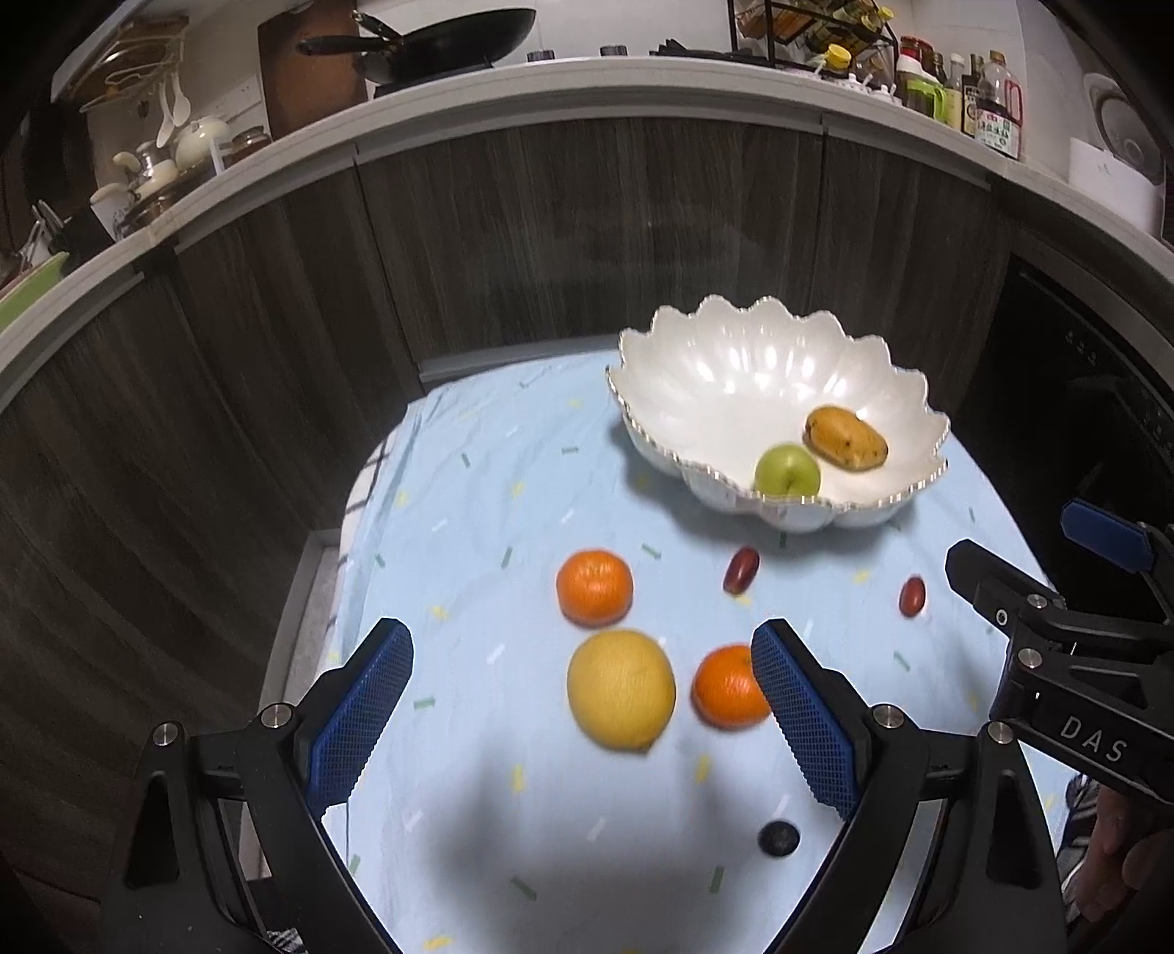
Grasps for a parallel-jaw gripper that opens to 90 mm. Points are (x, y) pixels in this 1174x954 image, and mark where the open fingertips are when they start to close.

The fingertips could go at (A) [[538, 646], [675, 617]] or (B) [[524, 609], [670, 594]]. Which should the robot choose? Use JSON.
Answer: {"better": "B", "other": "slips"}

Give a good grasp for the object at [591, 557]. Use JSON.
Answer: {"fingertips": [[542, 599], [650, 589]]}

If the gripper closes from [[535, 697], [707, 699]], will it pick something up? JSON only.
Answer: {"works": true}

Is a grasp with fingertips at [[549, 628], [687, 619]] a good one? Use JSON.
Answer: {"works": false, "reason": "misses"}

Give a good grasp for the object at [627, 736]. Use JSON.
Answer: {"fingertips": [[548, 696], [695, 697]]}

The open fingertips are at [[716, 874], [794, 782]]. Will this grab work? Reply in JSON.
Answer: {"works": false, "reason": "slips"}

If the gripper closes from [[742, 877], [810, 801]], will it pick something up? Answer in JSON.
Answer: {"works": true}

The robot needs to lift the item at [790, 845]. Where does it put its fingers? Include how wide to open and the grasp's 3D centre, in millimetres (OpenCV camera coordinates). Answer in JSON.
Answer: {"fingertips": [[773, 877], [782, 800]], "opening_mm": 44, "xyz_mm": [100, 171, 163]}

